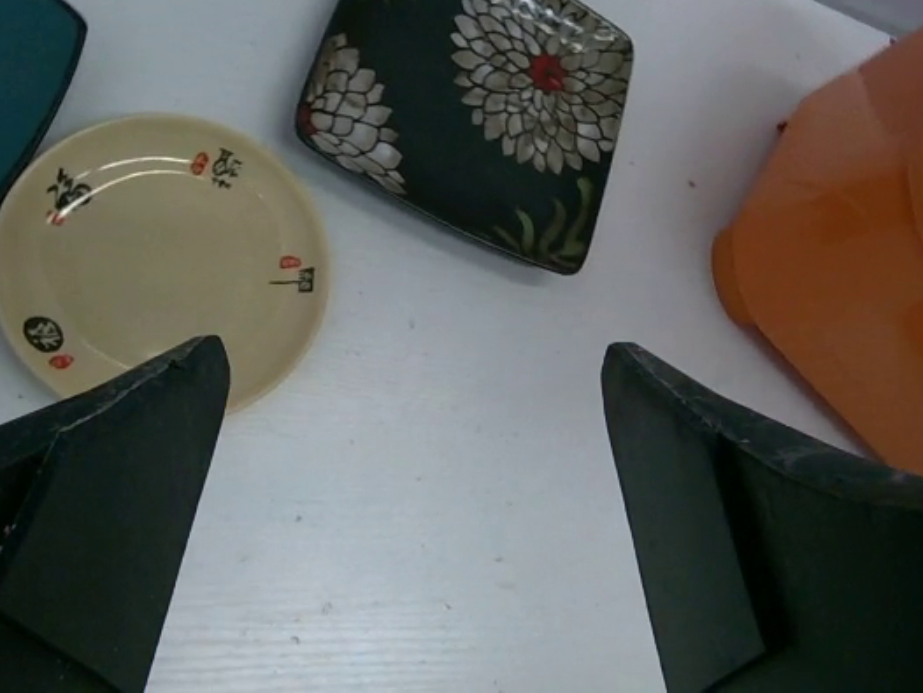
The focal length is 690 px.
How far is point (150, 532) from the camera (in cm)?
11.3
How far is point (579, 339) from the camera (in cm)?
43.2
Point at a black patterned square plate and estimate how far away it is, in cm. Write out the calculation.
Location: (467, 86)
Edges: (335, 8), (611, 154)
Size in the image = √((611 - 335)² + (154 - 8)²) = 312 px
True size ≈ 19.3 cm
Depth = focal length · true size / size in the image = 690 · 19.3 / 312 = 42.7 cm
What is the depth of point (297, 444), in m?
0.347
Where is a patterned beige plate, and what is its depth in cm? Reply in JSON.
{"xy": [155, 232], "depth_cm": 33.7}
